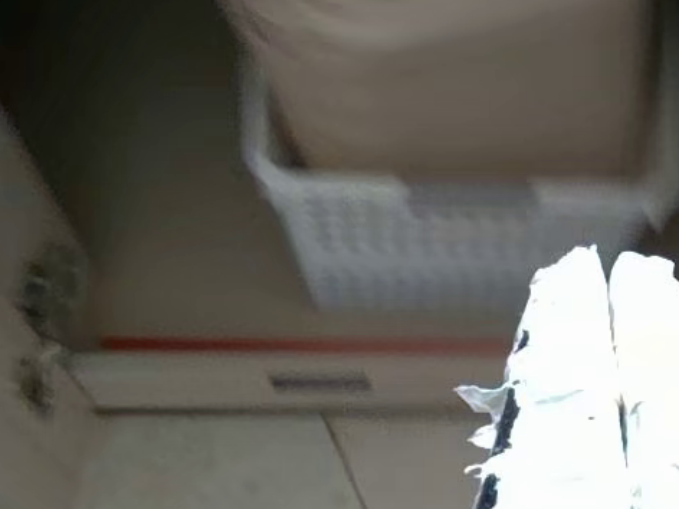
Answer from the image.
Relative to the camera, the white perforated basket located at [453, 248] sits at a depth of 632 millimetres.
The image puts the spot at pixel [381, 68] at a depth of 502 millimetres.
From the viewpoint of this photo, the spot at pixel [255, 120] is 590 millimetres away.
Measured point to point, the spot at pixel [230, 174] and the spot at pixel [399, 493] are 297 millimetres apart.
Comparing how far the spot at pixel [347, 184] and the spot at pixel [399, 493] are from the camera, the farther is the spot at pixel [399, 493].
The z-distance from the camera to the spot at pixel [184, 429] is 785 millimetres.
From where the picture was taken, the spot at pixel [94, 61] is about 885 millimetres away.
